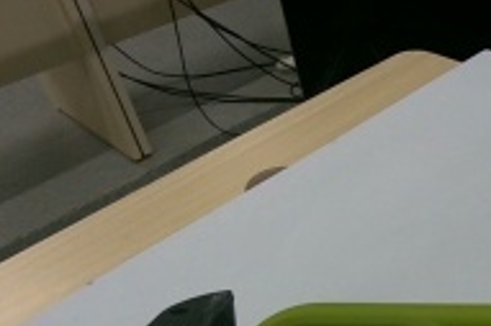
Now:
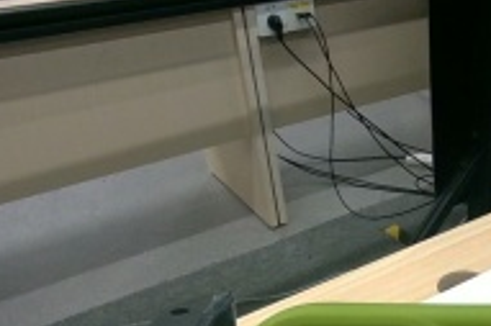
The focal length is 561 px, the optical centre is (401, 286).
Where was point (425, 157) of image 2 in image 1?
[291, 60]
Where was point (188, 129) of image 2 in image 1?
[0, 55]
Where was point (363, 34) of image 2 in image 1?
out of view
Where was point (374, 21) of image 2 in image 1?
out of view
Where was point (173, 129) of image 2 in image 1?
out of view
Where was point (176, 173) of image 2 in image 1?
[14, 113]
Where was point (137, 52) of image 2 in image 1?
out of view
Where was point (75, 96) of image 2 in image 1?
out of view
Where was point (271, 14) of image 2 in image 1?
out of view
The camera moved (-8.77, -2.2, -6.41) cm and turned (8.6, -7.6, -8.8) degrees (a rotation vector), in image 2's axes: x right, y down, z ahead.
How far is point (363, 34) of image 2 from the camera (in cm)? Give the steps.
Match in image 1: out of view, so can't triangulate
Estimated depth ≈ 162.6 cm
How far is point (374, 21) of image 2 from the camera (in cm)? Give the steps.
Match in image 1: out of view, so can't triangulate
Estimated depth ≈ 162.8 cm
